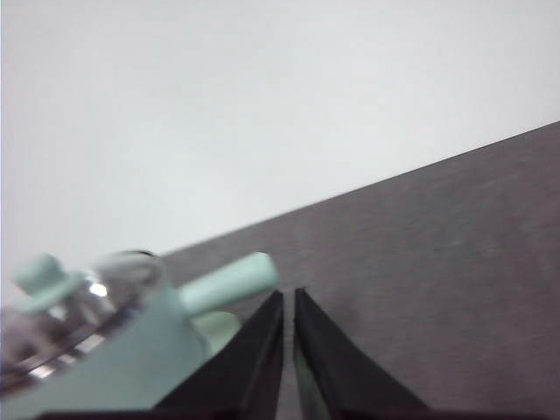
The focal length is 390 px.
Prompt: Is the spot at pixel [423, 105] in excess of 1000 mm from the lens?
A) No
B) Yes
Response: A) No

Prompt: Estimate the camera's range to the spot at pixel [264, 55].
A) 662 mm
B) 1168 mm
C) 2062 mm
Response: A) 662 mm

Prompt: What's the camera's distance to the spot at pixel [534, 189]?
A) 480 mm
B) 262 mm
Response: A) 480 mm

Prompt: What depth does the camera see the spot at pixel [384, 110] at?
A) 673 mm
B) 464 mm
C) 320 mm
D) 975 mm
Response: A) 673 mm

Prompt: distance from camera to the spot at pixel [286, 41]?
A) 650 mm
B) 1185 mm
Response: A) 650 mm

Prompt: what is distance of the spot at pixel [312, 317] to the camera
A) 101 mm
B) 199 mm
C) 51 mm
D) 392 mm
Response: A) 101 mm

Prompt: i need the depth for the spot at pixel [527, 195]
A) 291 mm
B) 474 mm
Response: B) 474 mm

